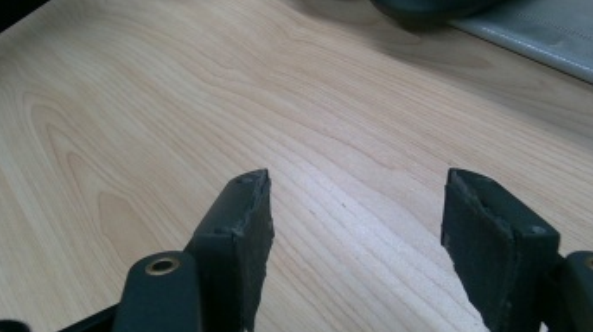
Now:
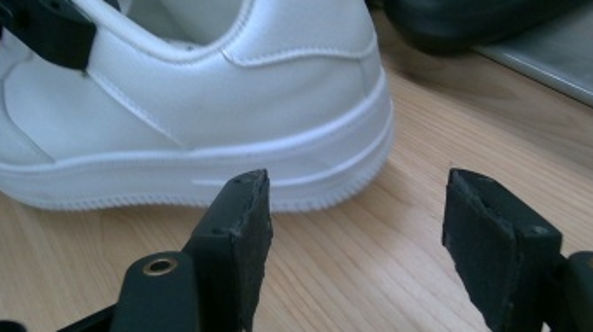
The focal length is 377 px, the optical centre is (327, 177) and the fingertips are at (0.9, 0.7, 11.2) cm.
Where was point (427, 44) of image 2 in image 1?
[406, 19]
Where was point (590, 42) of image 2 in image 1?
[561, 12]
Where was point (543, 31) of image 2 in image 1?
[516, 4]
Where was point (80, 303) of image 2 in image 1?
[82, 277]
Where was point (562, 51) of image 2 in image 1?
[535, 21]
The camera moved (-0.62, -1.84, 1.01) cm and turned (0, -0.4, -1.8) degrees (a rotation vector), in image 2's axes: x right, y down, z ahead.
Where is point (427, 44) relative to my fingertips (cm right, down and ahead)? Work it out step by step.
Match in image 1: (406, 19)
Lens distortion: small
Without the rotation = (406, 19) rotated by (0, 0.4, 1.8) degrees = (414, 21)
Disparity in y = 21 - 44 = -23 px
Pixels from centre = 21 - 177 = -156 px
Depth = (focal length * move down - pixels from centre * move ahead) / disparity = (377 * (-1.84) - (-156) * 1.01) / (-23) = (-693.68 - (-157.56)) / (-23) = -536.12 / (-23) = 23.3 cm
Right of the camera = (x - centre x) * depth / focal length = (427 - 327) * 23.3 / 377 = 6.2 cm
Down from the camera = (y - centre y) * depth / focal length = (44 - 177) * 23.3 / 377 = -8.2 cm
Offset = (right, down, depth) - fingertips = (6.2, -8.2, 23.3) - (0.9, 0.7, 11.2) = (5.3, -8.9, 12.1) cm
Between the fingers? no
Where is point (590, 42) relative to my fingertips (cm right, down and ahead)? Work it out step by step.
Match in image 1: (561, 12)
Lens distortion: small
Without the rotation = (561, 12) rotated by (0, 0.4, 1.8) degrees = (570, 19)
Disparity in y = 19 - 42 = -23 px
Pixels from centre = 19 - 177 = -158 px
Depth = (focal length * move down - pixels from centre * move ahead) / disparity = (377 * (-1.84) - (-158) * 1.01) / (-23) = (-693.68 - (-159.58)) / (-23) = -534.1 / (-23) = 23.2 cm
Right of the camera: about 16.4 cm
Down from the camera: about -8.4 cm
Offset = (right, down, depth) - fingertips = (16.4, -8.4, 23.2) - (0.9, 0.7, 11.2) = (15.5, -9.1, 12.0) cm
Between the fingers? no
